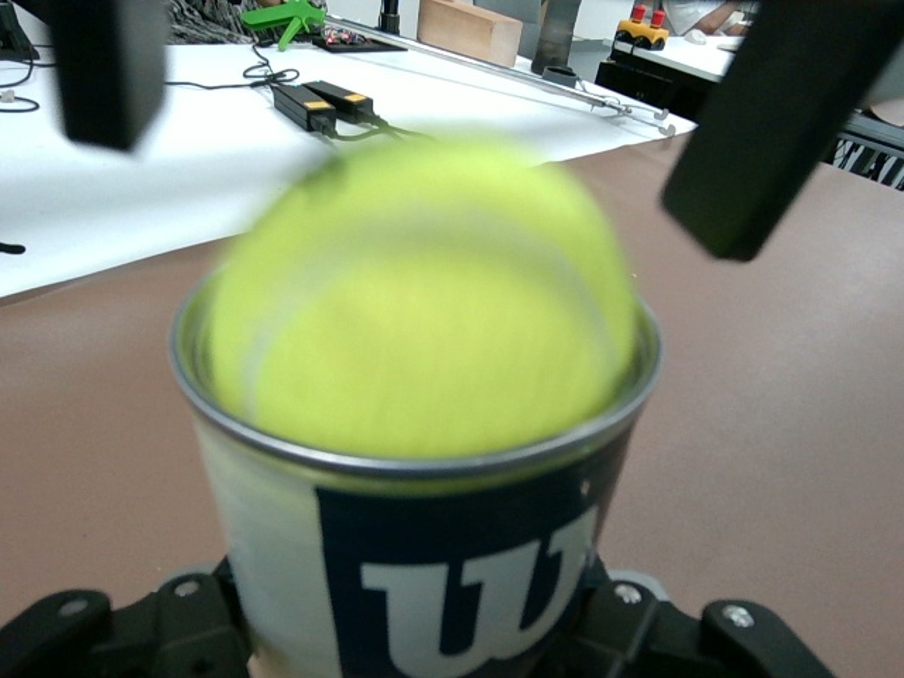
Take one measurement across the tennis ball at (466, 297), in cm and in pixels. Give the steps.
Real size: about 7.2 cm
Endpoints: (212, 297), (634, 297)
Size in pixels = 634 - 212 = 422 px
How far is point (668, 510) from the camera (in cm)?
32.2
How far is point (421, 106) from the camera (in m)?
0.866
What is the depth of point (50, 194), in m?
0.507
